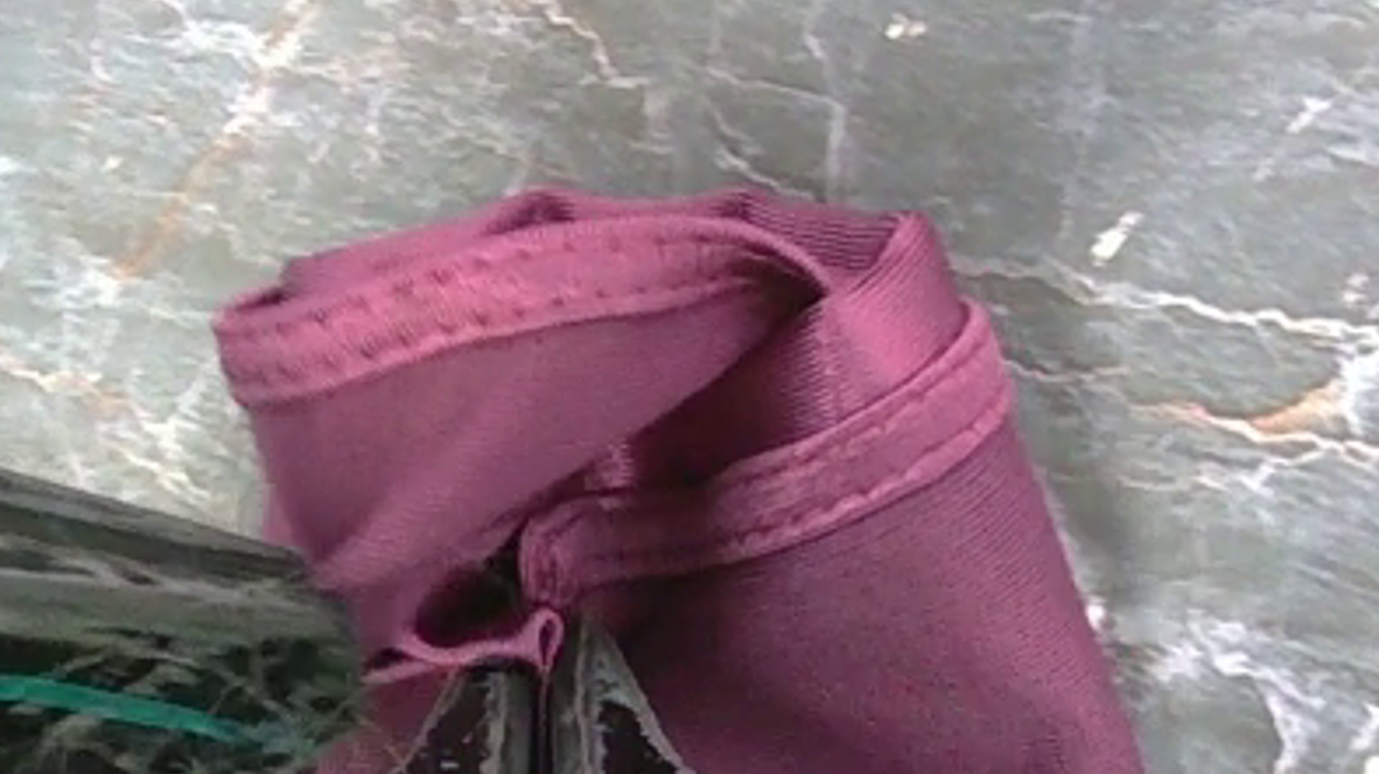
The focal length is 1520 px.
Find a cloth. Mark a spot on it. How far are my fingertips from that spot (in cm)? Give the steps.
Where the fingertips would meet: at (547, 666), depth ≈ 15.0 cm
Cloth: at (638, 411), depth ≈ 12.2 cm
Forward = object depth - fingertip depth = 12.2 - 15.0 = -2.8 cm
Right of the fingertips ≈ 0.8 cm
Down from the fingertips ≈ -2.4 cm
Distance = √(forward² + right² + down²) = √((-2.8)² + 0.8² + (-2.4)²) = 3.8 cm
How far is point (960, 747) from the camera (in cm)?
13.1
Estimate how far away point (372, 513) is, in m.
0.124
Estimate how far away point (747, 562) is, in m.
0.128
